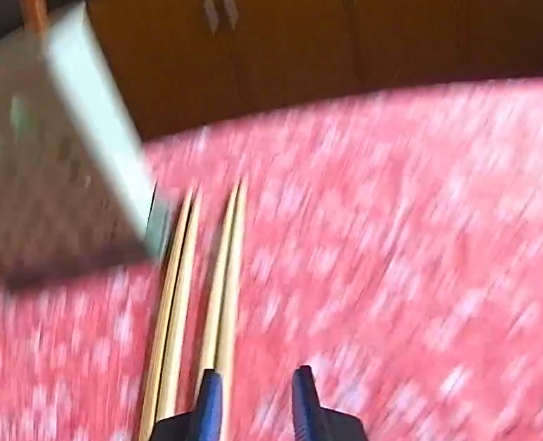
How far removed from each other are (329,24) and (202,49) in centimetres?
39.6

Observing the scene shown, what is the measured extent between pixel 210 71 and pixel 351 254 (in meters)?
1.21

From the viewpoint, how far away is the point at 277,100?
1402mm

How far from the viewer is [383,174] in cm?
27.3

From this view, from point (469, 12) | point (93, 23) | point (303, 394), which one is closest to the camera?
point (303, 394)

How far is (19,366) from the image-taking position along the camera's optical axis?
213mm

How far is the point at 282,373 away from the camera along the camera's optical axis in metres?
0.18

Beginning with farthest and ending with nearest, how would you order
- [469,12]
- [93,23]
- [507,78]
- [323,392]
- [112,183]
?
1. [507,78]
2. [469,12]
3. [93,23]
4. [112,183]
5. [323,392]

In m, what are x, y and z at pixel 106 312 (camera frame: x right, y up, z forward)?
(-0.095, -0.051, 0.233)

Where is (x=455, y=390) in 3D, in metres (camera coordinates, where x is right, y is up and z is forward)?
(0.076, -0.067, 0.156)

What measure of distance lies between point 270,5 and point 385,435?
49.97 inches

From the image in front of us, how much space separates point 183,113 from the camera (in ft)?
4.55

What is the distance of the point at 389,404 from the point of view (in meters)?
0.16

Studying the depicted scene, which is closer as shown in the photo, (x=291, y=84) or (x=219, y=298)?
(x=219, y=298)

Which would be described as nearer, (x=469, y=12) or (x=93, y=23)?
(x=93, y=23)

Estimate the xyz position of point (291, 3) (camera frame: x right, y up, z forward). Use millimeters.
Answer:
(62, 656, 1192)

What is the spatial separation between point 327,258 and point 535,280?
0.11 meters

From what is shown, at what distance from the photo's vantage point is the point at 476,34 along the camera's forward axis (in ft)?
4.19

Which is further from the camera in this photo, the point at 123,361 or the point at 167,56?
the point at 167,56

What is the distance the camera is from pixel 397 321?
0.620 feet

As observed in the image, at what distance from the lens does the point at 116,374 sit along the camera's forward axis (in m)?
0.20

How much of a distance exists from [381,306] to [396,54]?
1.33 m

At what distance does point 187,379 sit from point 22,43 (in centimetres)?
20.5
